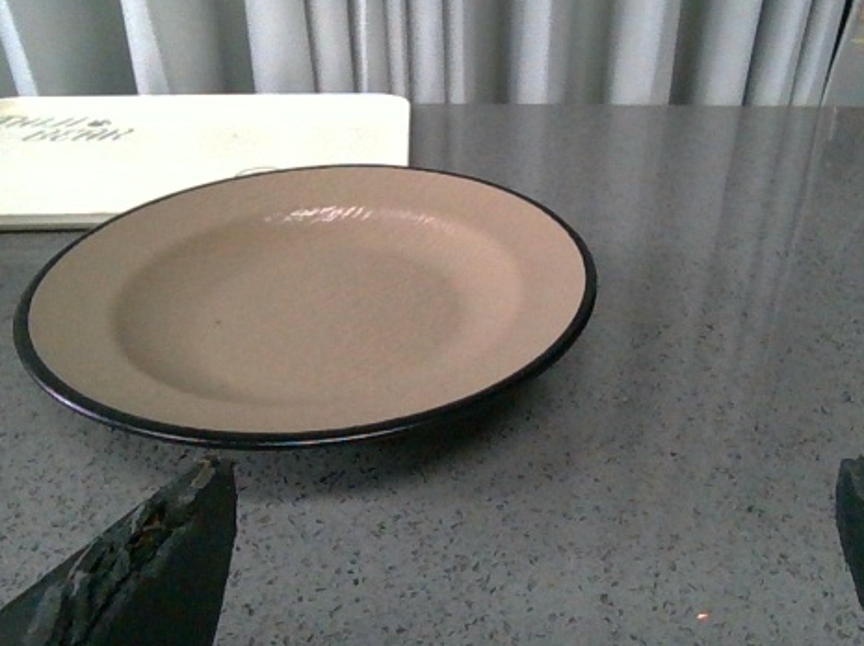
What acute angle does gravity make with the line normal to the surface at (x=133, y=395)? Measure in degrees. 23 deg
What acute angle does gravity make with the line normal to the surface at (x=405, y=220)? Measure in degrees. 35 deg
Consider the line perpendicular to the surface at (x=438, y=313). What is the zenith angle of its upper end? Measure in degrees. 12 deg
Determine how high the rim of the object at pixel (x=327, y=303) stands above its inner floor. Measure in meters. 0.035 m
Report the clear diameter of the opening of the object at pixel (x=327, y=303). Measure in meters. 0.204 m
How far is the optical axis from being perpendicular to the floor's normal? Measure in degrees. 31 deg
